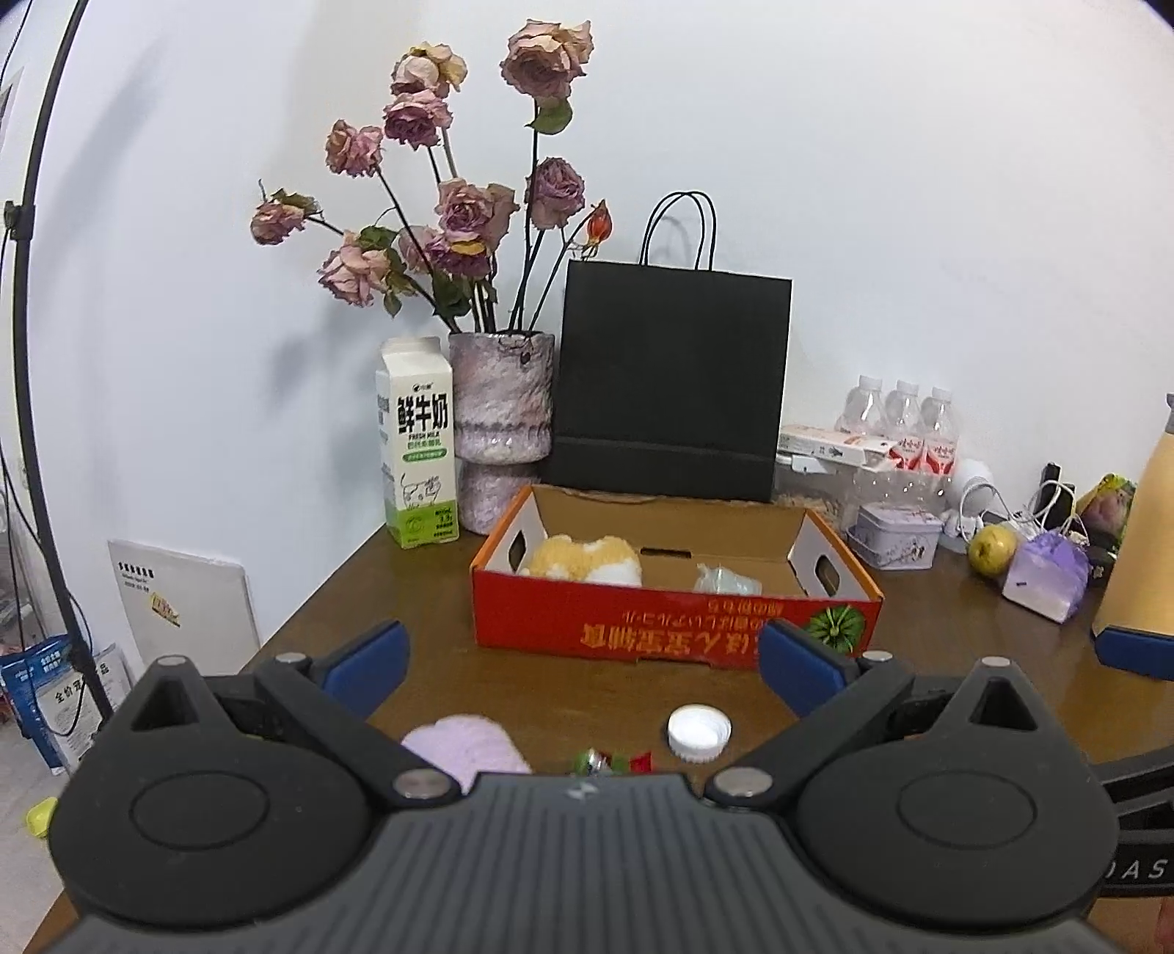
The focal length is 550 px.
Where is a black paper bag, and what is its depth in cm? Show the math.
Location: (673, 381)
Edges: (563, 333), (785, 357)
Size in pixels = √((785 - 563)² + (357 - 333)²) = 223 px
Real size ≈ 24.6 cm
Depth = focal length · real size / size in pixels = 550 · 24.6 / 223 = 60.7 cm
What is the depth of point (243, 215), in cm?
65.0
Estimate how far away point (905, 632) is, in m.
0.459
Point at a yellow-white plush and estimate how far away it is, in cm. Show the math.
Location: (583, 561)
Edges: (531, 555), (641, 562)
Size in pixels = √((641 - 531)² + (562 - 555)²) = 110 px
Real size ≈ 10.1 cm
Depth = focal length · real size / size in pixels = 550 · 10.1 / 110 = 50.5 cm
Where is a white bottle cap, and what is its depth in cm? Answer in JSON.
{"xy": [698, 730], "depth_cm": 32.2}
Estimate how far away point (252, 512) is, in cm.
79.5
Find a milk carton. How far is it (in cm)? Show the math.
Location: (417, 453)
Edges: (412, 338), (423, 545)
Size in pixels = √((423 - 412)² + (545 - 338)²) = 207 px
Real size ≈ 23.6 cm
Depth = focal length · real size / size in pixels = 550 · 23.6 / 207 = 62.7 cm
